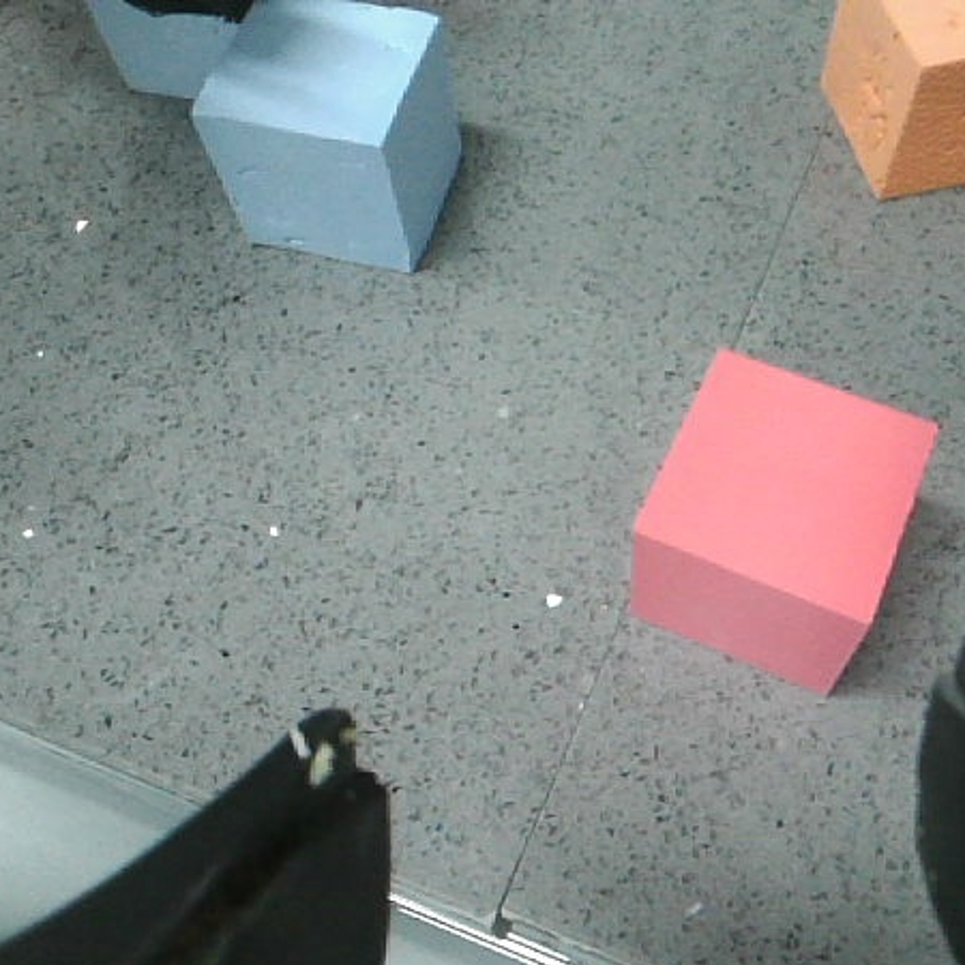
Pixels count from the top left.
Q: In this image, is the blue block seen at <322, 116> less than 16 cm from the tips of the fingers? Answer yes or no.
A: No.
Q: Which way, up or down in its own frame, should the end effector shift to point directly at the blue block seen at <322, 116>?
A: Up.
